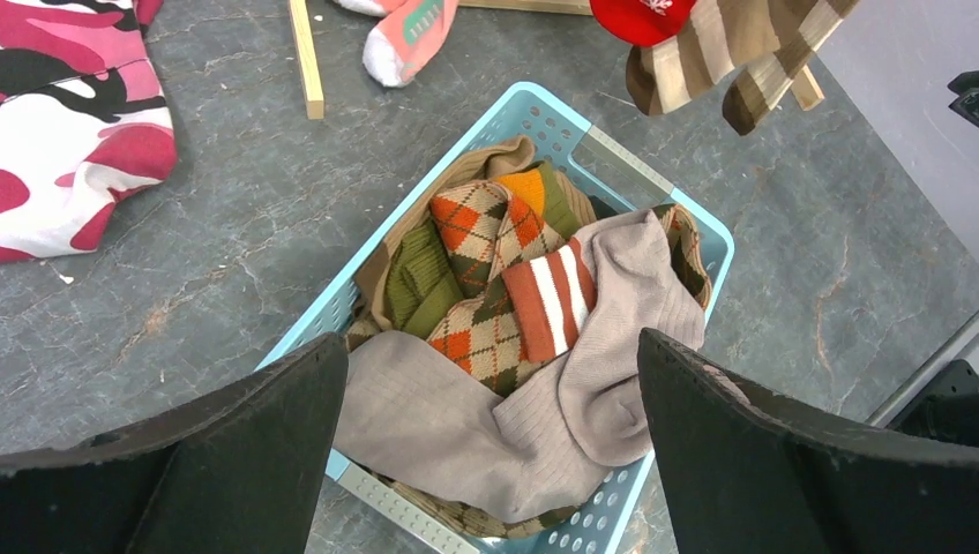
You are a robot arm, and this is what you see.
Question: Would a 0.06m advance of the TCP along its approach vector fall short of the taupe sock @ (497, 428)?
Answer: no

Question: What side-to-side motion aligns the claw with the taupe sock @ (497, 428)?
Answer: right by 0.002m

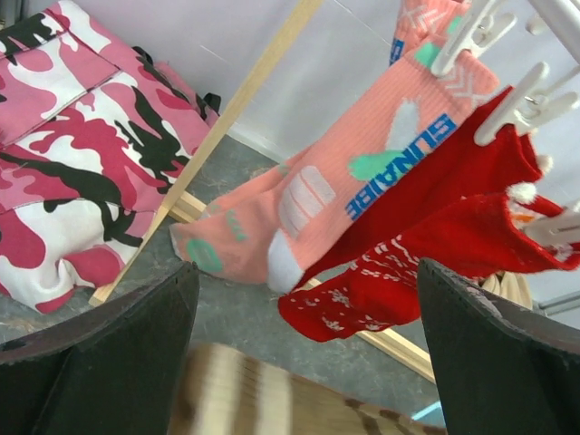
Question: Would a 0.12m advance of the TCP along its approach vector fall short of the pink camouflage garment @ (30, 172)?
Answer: yes

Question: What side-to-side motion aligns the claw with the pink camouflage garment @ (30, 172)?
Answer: left by 0.254m

